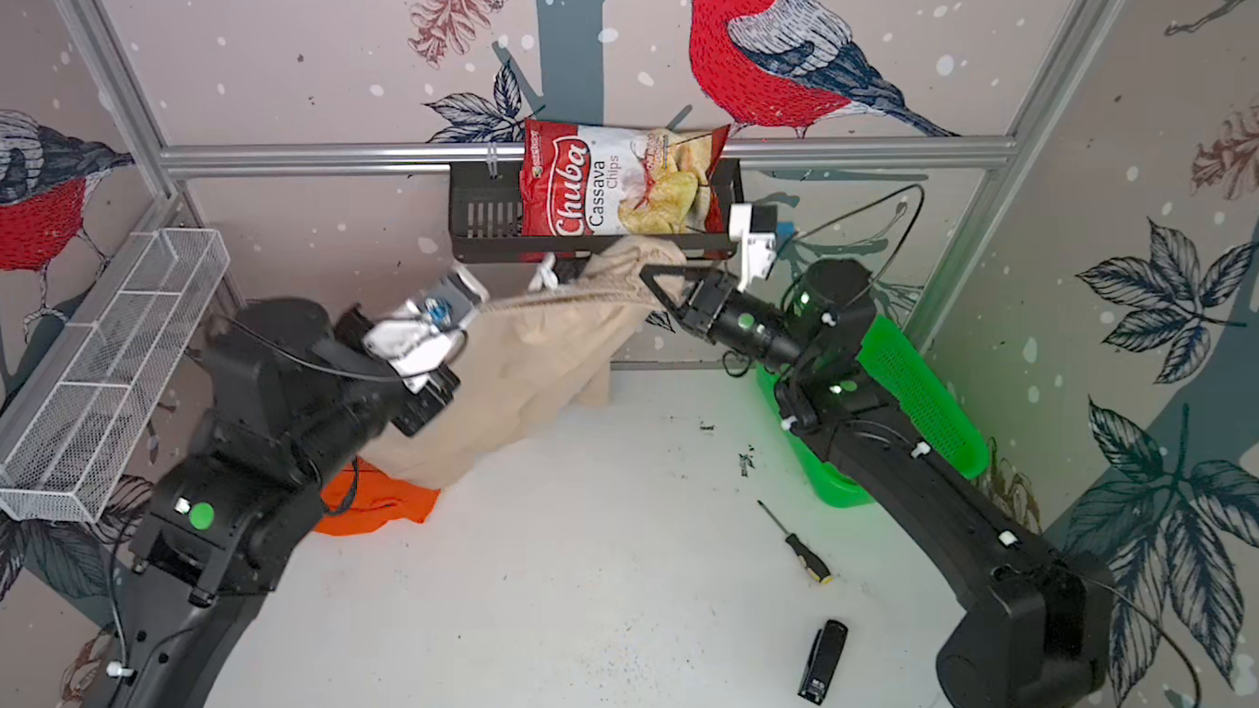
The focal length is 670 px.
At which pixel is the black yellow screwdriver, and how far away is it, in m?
(813, 567), 0.959 m
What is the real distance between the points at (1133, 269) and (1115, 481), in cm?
24.7
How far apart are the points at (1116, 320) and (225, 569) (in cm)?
96.3
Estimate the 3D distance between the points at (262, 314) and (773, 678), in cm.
76.2
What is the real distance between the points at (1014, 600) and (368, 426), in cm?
45.2
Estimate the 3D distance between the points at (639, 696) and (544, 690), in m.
0.123
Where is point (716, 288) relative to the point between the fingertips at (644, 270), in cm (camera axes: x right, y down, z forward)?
6.0, 3.3, -7.1
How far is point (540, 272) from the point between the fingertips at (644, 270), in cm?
13.1
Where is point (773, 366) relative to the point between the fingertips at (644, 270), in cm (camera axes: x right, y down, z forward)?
12.0, 10.9, -5.7
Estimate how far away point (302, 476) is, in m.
0.415
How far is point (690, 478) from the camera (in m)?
1.080
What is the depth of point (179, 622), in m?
0.372
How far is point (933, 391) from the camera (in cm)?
107.7
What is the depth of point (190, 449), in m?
0.421
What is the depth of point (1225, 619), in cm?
67.3
